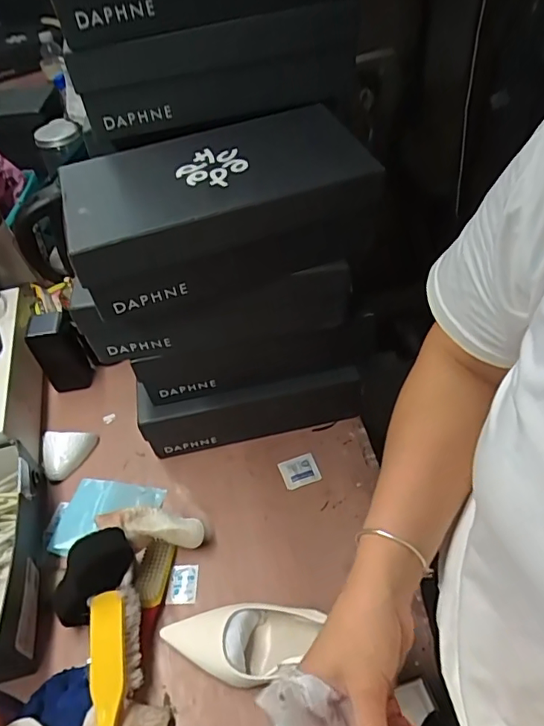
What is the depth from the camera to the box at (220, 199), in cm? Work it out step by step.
Edge pixels: (68, 252), (383, 173)
Actual size parallel to the image plane ≈ 34.0 cm
Apparent size = √((383 − 68)² + (252 − 173)²) = 325 px
Focal length ≈ 530 px
Distance = focal length × actual size ÷ apparent size = 530 × 34.0 ÷ 325 = 55.4 cm
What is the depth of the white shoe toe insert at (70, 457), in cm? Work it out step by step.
Edge pixels: (42, 443), (98, 443)
Actual size parallel to the image plane ≈ 8.0 cm
Apparent size = 98 − 42 = 56 px
Distance = focal length × actual size ÷ apparent size = 530 × 8.0 ÷ 56 = 75.7 cm
